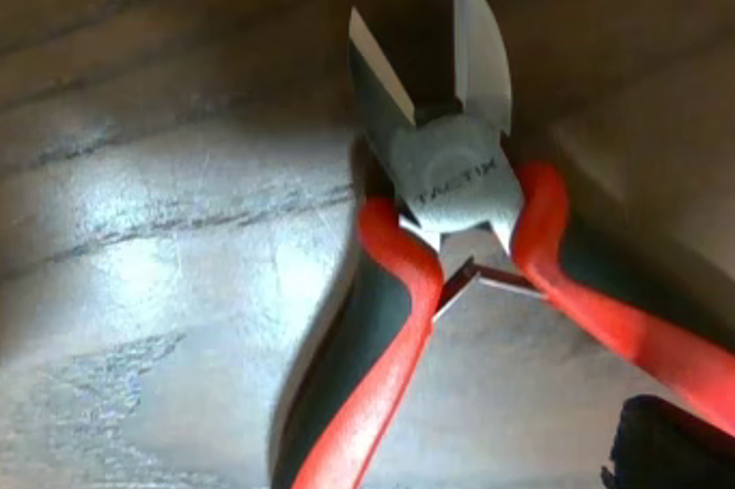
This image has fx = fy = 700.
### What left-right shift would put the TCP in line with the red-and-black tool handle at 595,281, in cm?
4.1 to the right

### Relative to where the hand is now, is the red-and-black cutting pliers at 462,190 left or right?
right

